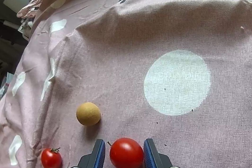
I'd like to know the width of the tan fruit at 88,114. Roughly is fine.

3 cm

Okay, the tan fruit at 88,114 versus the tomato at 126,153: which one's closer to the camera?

the tomato

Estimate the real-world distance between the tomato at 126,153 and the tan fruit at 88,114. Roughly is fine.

6 cm

